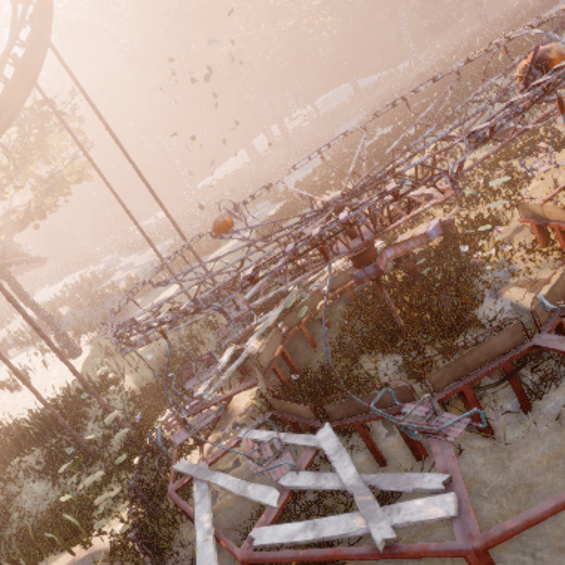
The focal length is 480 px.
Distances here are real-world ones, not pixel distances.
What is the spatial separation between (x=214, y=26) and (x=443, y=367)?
63.6 m

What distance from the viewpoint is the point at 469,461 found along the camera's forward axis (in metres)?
7.27

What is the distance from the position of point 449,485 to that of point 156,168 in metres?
71.0

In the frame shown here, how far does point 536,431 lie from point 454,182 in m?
4.33

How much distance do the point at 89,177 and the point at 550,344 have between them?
29441 millimetres

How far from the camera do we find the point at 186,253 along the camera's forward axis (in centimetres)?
3840

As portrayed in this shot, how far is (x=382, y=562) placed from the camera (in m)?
6.13

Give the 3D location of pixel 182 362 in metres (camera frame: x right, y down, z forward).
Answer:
(-4.08, 3.32, 18.75)

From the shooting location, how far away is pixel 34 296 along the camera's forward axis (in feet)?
171

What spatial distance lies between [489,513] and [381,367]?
13.3 feet

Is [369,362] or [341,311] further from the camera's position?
[341,311]

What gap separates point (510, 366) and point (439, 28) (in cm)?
6689

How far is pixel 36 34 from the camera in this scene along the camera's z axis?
18.1 meters

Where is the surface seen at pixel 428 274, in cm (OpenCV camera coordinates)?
(351, -8, 1192)

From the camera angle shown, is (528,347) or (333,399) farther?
(333,399)

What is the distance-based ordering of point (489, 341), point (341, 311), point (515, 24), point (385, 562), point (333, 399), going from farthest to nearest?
point (515, 24)
point (341, 311)
point (333, 399)
point (489, 341)
point (385, 562)

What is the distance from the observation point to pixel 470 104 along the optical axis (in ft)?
88.1

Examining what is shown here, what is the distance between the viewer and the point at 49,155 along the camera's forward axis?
27.7 meters

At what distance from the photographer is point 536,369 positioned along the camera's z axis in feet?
26.7

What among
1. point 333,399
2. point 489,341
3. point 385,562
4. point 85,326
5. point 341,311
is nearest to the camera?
point 385,562

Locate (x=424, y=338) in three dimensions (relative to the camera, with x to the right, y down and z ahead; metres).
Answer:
(2.73, 1.16, 9.36)

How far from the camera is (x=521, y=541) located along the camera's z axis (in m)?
5.49
